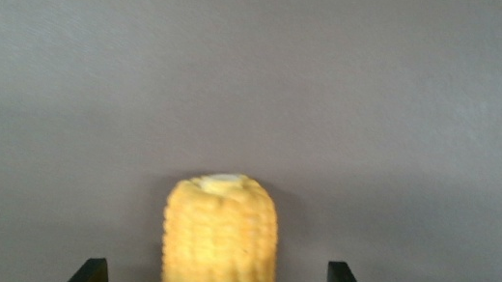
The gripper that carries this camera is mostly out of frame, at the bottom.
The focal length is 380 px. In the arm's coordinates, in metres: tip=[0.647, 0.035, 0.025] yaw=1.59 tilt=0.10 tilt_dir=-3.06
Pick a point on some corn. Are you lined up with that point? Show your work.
Corn: pixel (220, 219)
Spot straight below the gripper: (221, 269)
Offset right in the picture ≈ 0.001 m
Offset up in the picture ≈ 0.026 m
Picture right, in the arm's axes = (cos(yaw), sin(yaw)) = (cos(1.59), sin(1.59)) = (-0.019, 1.000)
Picture up, in the arm's axes = (-sin(yaw), cos(yaw)) = (-1.000, -0.019)
Move = offset right * picture right + offset up * picture up = 0.001 * (-0.019, 1.000) + 0.026 * (-1.000, -0.019) = (-0.026, 0.001) m
Target = tip + move = (0.647, 0.035) + (-0.026, 0.001) = (0.621, 0.036) m
Length of the move = sqrt((-0.026)^2 + 0.001^2) = 0.026 m
Lined up (within 0.02 m)? 0.026 >= 0.02, so no
